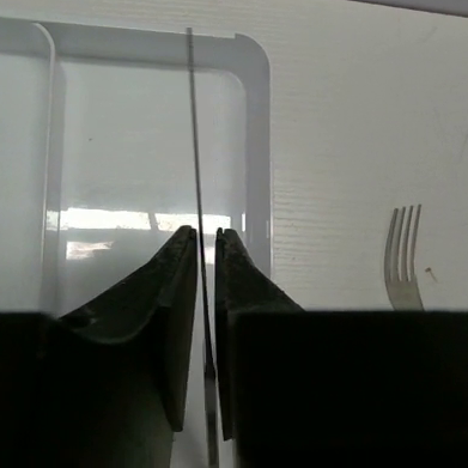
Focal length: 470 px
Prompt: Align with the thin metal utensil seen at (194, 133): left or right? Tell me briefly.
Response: I'm going with left.

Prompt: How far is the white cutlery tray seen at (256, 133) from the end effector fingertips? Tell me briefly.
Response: I estimate 11.6 cm.

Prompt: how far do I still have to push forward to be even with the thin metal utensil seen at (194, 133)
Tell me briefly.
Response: 10.3 cm in the pointing direction.

